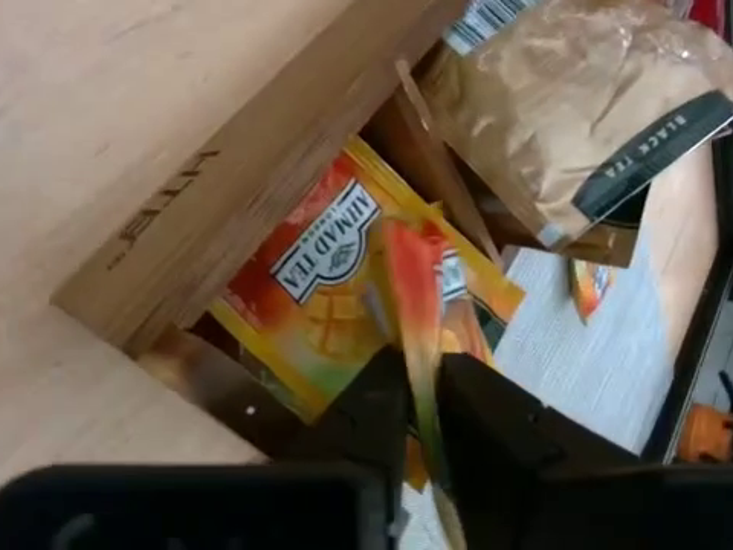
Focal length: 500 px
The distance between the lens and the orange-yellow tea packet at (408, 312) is 0.093 metres.
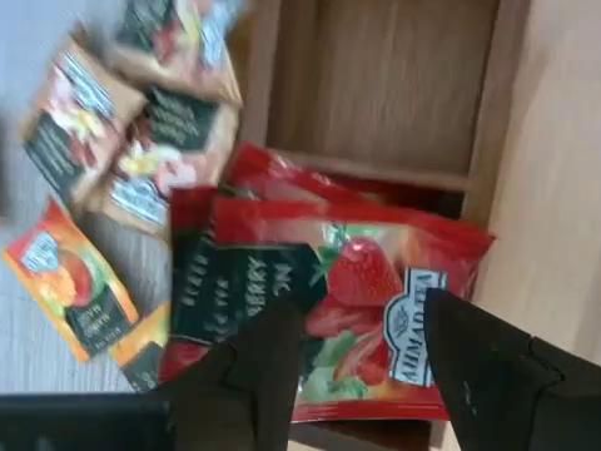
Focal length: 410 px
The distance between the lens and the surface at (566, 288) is 0.147 metres.
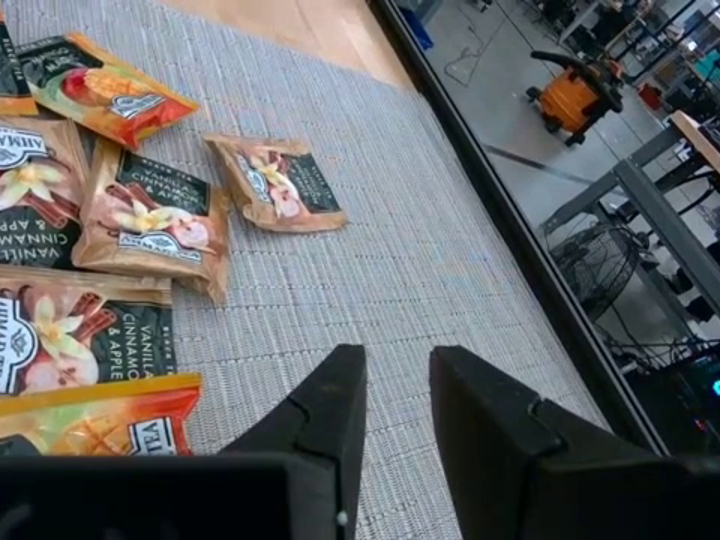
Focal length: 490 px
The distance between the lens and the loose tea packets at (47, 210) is 0.183 metres.
